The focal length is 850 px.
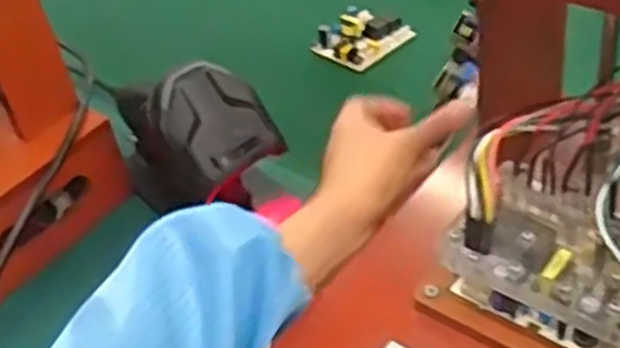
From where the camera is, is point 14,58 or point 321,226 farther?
point 14,58

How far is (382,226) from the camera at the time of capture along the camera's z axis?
1.565 ft

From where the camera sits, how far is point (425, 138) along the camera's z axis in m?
0.511

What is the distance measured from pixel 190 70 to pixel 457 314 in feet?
0.806

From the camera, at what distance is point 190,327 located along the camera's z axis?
1.373 ft

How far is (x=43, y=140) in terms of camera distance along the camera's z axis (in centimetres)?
61.4

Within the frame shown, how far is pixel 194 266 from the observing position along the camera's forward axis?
431mm

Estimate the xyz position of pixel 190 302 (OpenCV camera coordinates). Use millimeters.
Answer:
(-59, 63, 424)

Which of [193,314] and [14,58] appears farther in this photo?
[14,58]

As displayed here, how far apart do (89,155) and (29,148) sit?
0.137ft

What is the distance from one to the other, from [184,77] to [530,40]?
0.788 feet

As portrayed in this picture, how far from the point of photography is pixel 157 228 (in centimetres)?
45.7

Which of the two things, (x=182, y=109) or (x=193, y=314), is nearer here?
(x=193, y=314)

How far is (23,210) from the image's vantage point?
56.6 centimetres

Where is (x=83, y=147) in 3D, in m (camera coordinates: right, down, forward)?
(-0.162, -0.019, 0.613)

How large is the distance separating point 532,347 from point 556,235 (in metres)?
0.058

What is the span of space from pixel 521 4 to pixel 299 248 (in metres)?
0.173

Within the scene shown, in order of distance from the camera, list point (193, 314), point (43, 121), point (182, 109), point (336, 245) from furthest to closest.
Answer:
point (43, 121)
point (182, 109)
point (336, 245)
point (193, 314)

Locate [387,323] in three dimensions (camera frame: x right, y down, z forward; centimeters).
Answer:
(3.9, 7.5, 42.6)

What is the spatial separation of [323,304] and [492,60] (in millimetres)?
151

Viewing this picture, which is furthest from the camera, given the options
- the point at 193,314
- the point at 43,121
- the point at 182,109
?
the point at 43,121

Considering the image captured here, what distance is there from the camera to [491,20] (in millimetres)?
400

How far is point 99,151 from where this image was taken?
2.044 ft
